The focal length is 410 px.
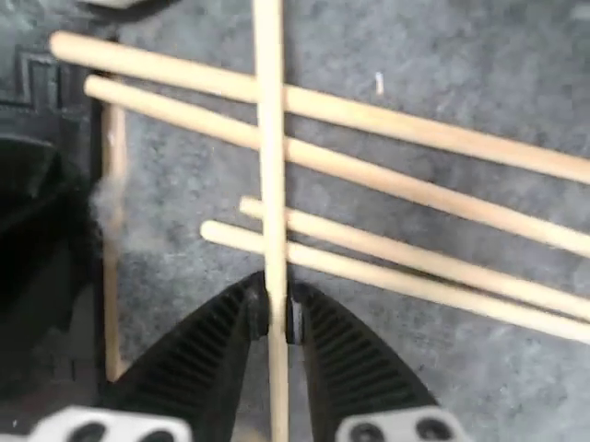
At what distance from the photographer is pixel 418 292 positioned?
118mm

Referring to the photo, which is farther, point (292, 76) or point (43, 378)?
point (43, 378)

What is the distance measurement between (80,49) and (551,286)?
140mm

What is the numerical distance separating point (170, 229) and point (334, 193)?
0.048m

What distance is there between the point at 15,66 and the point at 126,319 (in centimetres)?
7.6

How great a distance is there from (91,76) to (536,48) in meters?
0.106

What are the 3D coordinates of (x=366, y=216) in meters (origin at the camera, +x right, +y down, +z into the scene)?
(0.017, -0.001, 0.114)

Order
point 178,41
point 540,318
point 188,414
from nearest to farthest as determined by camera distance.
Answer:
point 188,414, point 178,41, point 540,318

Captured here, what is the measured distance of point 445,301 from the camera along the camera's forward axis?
0.119 meters

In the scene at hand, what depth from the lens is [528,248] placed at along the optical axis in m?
0.118

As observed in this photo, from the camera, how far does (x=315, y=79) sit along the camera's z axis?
0.102 m

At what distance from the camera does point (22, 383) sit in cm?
12.9

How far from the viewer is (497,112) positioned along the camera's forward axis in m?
0.101

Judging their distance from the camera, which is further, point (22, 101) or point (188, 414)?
point (22, 101)

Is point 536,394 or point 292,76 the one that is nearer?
point 292,76

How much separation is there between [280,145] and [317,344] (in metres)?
0.049

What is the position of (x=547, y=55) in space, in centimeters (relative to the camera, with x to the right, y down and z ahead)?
(5.7, -3.9, 9.7)

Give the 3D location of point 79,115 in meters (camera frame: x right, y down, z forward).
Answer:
(-0.056, -0.027, 0.104)

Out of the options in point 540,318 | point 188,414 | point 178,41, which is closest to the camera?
point 188,414

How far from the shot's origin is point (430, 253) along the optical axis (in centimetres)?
11.6

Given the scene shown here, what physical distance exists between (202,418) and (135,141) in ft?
0.231

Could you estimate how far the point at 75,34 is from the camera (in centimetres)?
9.9

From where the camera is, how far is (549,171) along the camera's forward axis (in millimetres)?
105
